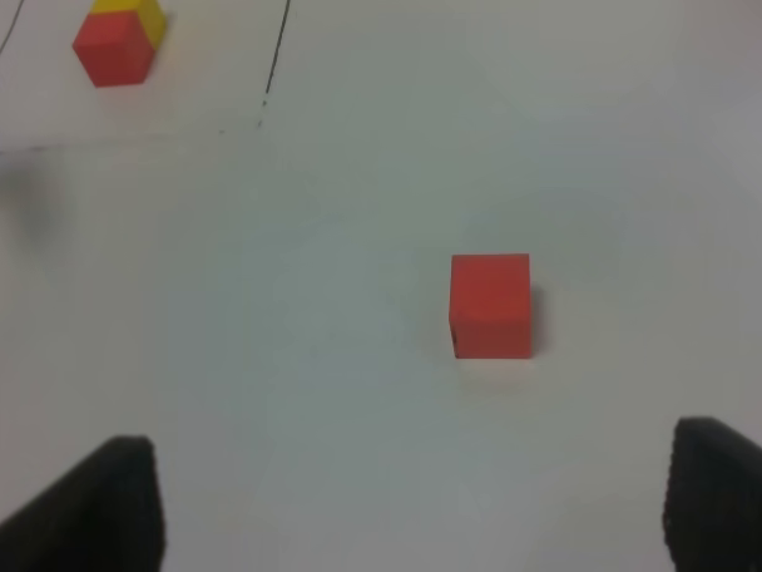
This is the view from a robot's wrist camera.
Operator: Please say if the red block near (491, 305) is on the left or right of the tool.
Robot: right
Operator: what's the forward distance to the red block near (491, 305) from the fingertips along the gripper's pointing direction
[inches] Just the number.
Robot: 9.4
